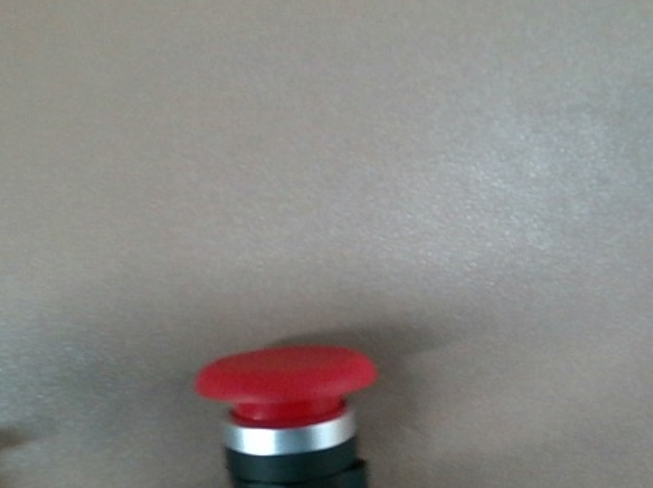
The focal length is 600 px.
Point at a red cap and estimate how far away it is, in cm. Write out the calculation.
Location: (279, 386)
Opposite edges: (201, 396), (374, 378)
Span in pixels = √((374 - 201)² + (396 - 378)²) = 174 px
Real span ≈ 3.9 cm
Distance = focal length × real span / span in pixels = 600 × 3.9 / 174 = 13.4 cm
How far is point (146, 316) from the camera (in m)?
0.151
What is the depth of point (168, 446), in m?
0.154
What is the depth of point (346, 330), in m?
0.151
